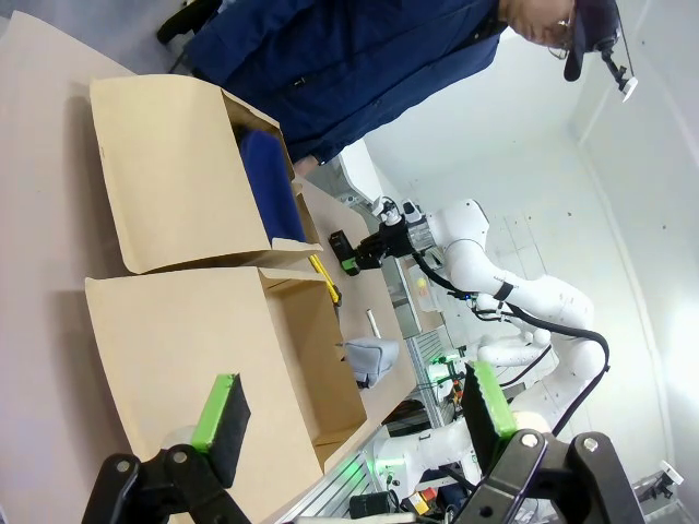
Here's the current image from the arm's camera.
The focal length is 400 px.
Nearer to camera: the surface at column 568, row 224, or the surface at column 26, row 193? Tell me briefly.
the surface at column 26, row 193
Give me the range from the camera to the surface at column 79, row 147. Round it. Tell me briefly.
It's 0.3 meters away.
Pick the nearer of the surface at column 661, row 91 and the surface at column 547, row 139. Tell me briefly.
It looks like the surface at column 661, row 91 is nearer.
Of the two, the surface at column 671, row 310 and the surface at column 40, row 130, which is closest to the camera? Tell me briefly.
The surface at column 40, row 130, it seems.
